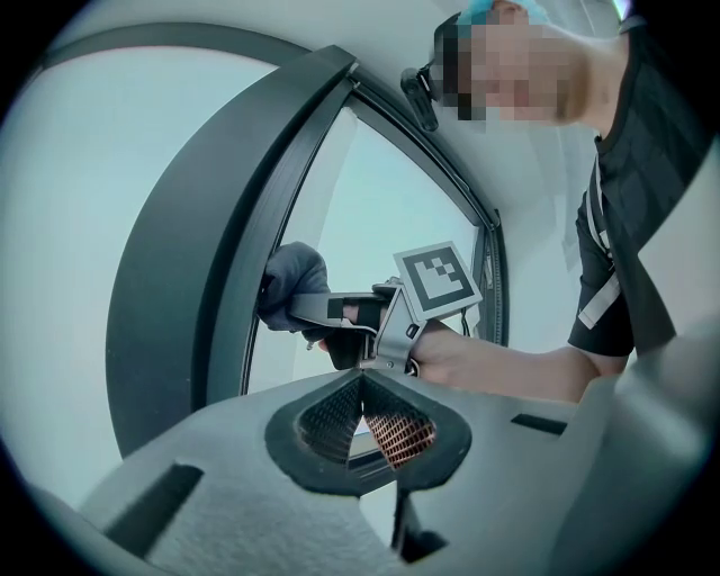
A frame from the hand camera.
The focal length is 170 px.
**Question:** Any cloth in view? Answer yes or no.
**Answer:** yes

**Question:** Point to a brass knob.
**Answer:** I can't see the brass knob here.

